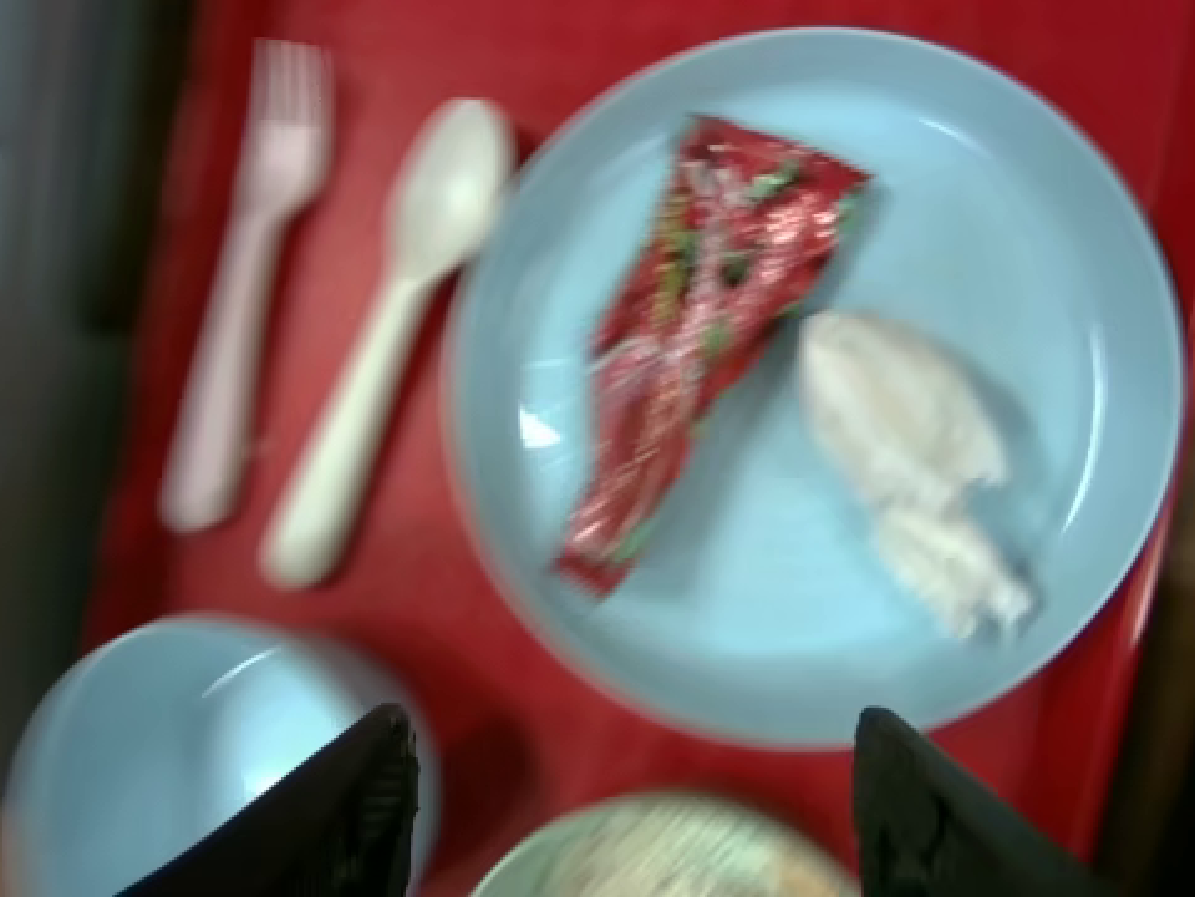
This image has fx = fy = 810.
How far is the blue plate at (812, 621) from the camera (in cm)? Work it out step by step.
Real size ≈ 18.7 cm
Edge pixels: (451, 387), (1181, 387)
Size in pixels = 1181 − 451 = 730 px
Distance from the camera = focal length × real size ÷ size in pixels = 810 × 18.7 ÷ 730 = 20.7 cm
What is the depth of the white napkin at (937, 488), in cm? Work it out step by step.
Real size ≈ 9.3 cm
Edge pixels: (835, 310), (1018, 628)
Size in pixels = √((1018 − 835)² + (628 − 310)²) = 367 px
Distance from the camera = focal length × real size ÷ size in pixels = 810 × 9.3 ÷ 367 = 20.5 cm
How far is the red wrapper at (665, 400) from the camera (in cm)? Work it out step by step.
Real size ≈ 13.4 cm
Edge pixels: (583, 584), (782, 141)
Size in pixels = √((782 − 583)² + (584 − 141)²) = 486 px
Distance from the camera = focal length × real size ÷ size in pixels = 810 × 13.4 ÷ 486 = 22.3 cm
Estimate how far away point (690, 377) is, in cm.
22.1
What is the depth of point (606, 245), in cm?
23.8
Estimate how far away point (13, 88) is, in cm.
23.0
